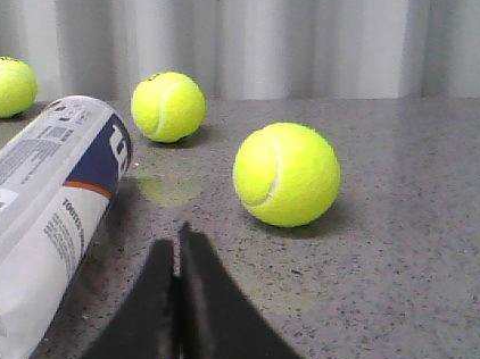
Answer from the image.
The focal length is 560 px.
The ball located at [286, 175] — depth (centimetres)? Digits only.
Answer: 33.3
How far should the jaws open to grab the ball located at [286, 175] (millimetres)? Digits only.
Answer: 66
